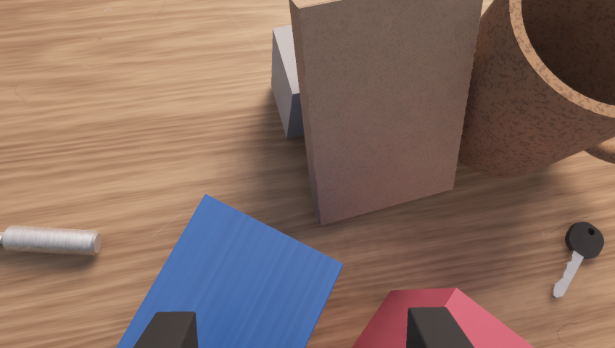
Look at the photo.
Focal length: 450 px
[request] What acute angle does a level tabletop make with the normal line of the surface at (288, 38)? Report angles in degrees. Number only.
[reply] 90
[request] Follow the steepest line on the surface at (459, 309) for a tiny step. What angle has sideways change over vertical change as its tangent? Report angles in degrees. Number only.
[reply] 90
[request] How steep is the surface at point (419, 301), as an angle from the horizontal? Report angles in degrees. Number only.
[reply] 90
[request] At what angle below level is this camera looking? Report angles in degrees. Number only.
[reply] 74
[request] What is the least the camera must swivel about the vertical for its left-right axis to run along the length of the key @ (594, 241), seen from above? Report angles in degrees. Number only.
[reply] 53
